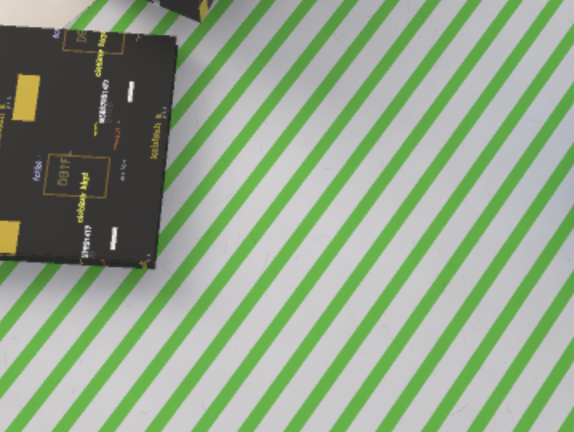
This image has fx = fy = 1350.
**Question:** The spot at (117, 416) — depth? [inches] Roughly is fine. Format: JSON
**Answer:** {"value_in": 32}

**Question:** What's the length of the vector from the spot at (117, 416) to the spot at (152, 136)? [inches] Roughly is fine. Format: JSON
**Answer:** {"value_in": 7}

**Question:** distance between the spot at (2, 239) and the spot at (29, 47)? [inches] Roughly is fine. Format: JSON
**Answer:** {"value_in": 5}

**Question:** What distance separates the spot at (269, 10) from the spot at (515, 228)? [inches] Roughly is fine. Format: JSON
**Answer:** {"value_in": 9}

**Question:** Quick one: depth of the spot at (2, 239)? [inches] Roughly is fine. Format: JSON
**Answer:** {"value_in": 33}

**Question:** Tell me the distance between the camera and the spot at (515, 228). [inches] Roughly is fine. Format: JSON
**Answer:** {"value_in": 34}

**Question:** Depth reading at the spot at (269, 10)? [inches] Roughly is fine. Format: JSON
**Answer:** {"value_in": 35}

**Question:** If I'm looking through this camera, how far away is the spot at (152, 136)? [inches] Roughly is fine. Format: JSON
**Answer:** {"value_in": 34}

